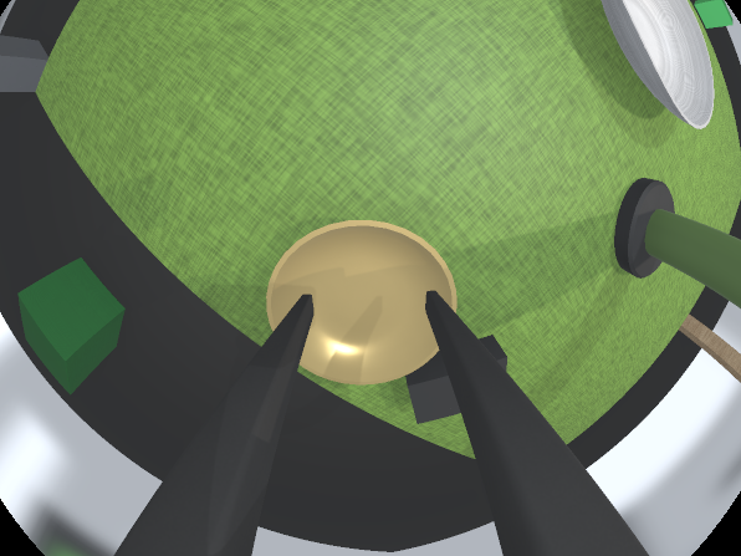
Q: Find the left/right offset of the bowl at (362, 299) relative to the tips of the gripper. Answer in a sentence.
A: The left/right displacement of the bowl at (362, 299) relative to the tool tip is 0.004 m left.
Q: Find the left/right offset of the spot at pixel (345, 162) relative to the tips of the gripper. Answer in a sentence.
A: The left/right displacement of the spot at pixel (345, 162) relative to the tool tip is 0.013 m left.
Q: Find the left/right offset of the spot at pixel (330, 281) relative to the tips of the gripper. Answer in a sentence.
A: The left/right displacement of the spot at pixel (330, 281) relative to the tool tip is 0.023 m left.
